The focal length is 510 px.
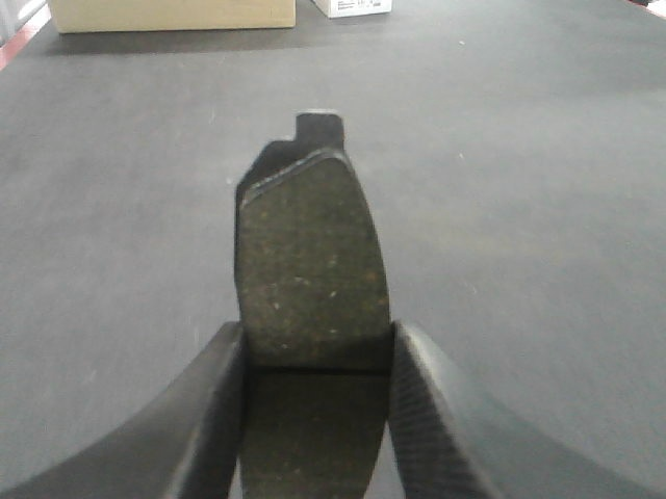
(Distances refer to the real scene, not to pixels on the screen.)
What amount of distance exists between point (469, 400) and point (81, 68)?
36.42 inches

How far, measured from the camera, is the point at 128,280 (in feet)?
1.493

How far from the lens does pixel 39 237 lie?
0.504m

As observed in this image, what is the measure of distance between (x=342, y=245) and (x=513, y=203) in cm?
47.0

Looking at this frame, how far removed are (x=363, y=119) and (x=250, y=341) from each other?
2.000ft

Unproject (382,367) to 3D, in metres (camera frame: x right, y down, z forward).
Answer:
(0.015, 0.034, 0.123)

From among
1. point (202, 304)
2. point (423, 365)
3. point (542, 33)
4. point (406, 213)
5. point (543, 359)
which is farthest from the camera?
point (542, 33)

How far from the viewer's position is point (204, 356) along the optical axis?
0.109m

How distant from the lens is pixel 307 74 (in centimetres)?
82.9

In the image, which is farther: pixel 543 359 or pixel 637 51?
pixel 637 51

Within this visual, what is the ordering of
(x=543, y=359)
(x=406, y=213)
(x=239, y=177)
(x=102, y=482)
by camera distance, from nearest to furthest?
(x=102, y=482)
(x=543, y=359)
(x=406, y=213)
(x=239, y=177)

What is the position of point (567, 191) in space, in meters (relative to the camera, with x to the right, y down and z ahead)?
(0.268, -0.038, 0.556)

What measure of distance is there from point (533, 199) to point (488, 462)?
20.58 inches

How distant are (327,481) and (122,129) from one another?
638mm

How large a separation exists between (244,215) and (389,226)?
40.7 centimetres

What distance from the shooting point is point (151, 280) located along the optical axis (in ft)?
1.492

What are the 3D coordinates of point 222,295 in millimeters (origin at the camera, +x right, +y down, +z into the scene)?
(-82, 59, 439)

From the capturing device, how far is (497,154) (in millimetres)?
621

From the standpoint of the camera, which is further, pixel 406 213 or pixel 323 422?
pixel 406 213

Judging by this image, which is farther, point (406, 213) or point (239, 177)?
point (239, 177)

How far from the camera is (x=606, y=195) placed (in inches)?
21.64

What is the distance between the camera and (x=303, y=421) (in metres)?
0.126

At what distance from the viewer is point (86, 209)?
54.0 cm
